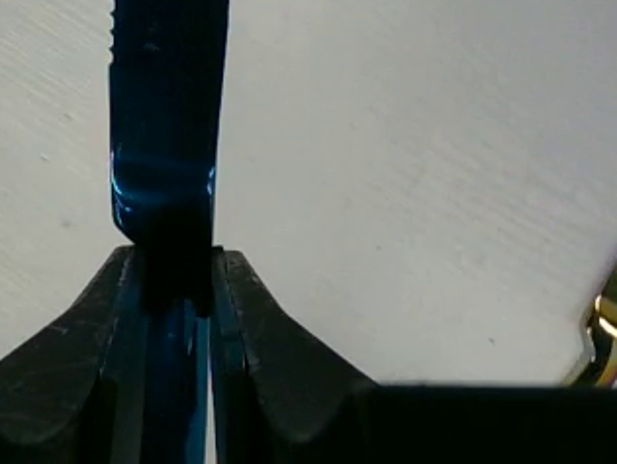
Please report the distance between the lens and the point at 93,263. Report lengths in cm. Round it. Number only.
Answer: 27
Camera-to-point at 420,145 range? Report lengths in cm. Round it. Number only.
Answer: 27
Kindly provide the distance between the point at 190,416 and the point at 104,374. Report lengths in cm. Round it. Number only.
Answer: 6
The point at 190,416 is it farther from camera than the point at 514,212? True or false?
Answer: False.
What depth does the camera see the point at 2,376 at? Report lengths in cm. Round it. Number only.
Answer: 8
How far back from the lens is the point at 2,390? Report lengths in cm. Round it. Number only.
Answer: 8
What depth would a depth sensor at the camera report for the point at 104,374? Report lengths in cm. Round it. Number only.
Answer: 8
